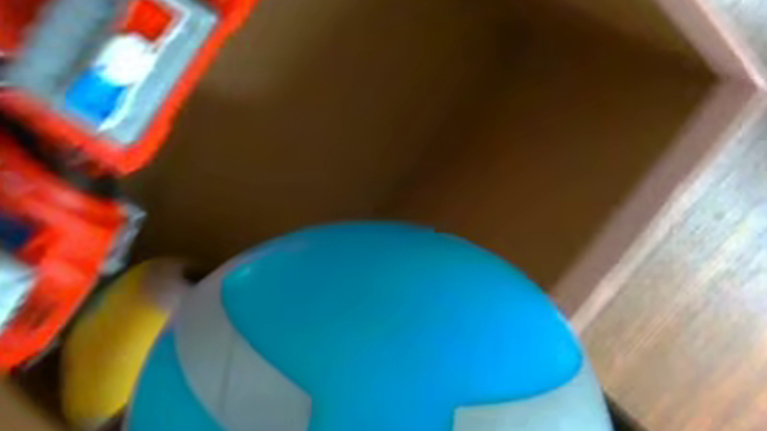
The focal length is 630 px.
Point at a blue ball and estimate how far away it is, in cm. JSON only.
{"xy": [366, 362], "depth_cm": 6.7}
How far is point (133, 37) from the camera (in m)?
0.114
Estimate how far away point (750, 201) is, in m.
0.287
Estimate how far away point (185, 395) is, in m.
0.068
